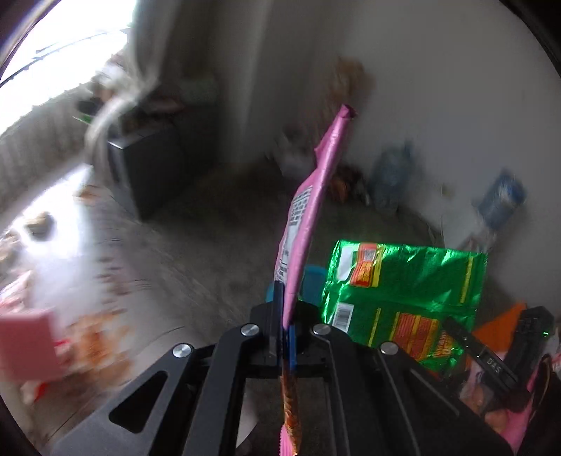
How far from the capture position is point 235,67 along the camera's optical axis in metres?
0.750

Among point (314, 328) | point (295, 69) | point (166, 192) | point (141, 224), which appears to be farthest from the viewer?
point (295, 69)

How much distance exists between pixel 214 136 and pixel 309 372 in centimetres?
111.8

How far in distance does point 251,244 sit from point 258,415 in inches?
24.41

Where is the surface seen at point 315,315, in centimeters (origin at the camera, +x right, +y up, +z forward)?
(1.6, -3.6, 9.5)

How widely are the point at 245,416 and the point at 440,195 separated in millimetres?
1556

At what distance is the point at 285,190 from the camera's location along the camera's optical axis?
1.116m

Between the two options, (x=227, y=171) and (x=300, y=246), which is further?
(x=227, y=171)

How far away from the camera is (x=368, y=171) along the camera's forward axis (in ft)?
4.057

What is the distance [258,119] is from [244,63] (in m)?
0.348

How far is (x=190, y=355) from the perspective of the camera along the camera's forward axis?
66 mm

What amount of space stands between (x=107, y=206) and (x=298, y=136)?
1161 mm

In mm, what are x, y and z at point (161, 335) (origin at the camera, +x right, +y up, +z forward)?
(-369, -303, 547)

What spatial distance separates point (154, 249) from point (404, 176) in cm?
126.3

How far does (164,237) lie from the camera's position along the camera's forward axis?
77.3 cm

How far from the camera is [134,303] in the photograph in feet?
1.899

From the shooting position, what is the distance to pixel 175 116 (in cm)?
69.2

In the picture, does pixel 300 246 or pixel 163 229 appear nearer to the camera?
pixel 300 246

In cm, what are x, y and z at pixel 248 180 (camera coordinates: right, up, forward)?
(-17.1, 29.8, 110.7)

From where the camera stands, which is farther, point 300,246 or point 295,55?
point 295,55

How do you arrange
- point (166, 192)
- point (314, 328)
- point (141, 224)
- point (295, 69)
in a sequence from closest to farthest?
point (314, 328) < point (141, 224) < point (166, 192) < point (295, 69)

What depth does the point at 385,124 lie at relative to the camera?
1.058 metres

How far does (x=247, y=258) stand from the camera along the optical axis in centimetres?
80.2
